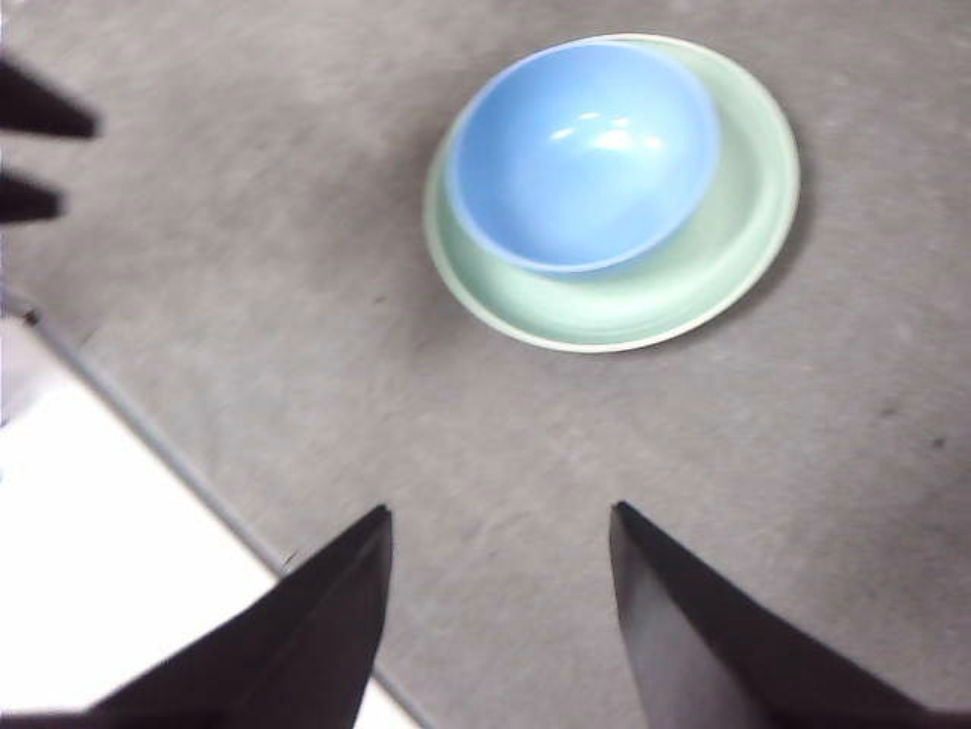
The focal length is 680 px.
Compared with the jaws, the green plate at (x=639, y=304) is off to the right.
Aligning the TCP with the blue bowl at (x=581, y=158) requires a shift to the right.
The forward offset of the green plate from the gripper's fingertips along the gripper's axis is 24.9 centimetres.
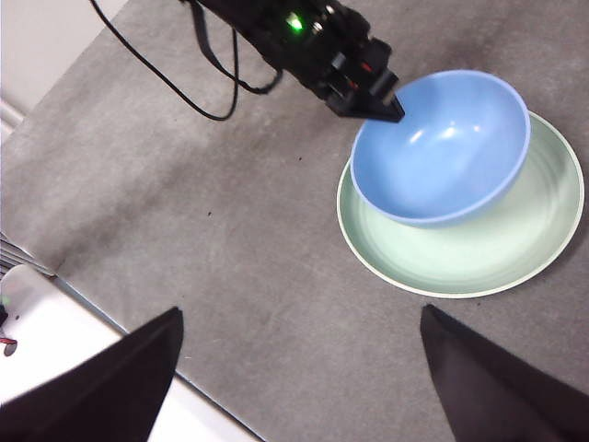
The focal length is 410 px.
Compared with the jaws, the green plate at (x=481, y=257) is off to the right.
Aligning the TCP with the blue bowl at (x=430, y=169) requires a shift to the right.
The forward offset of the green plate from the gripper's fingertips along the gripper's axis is 20.3 centimetres.
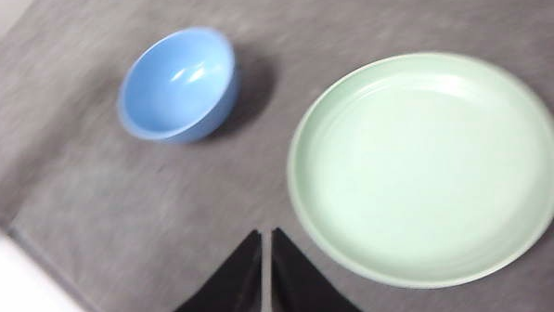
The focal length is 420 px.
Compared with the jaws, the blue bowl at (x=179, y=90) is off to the left.
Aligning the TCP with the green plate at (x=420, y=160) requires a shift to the right.
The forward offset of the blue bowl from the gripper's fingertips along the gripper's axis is 37.7 centimetres.
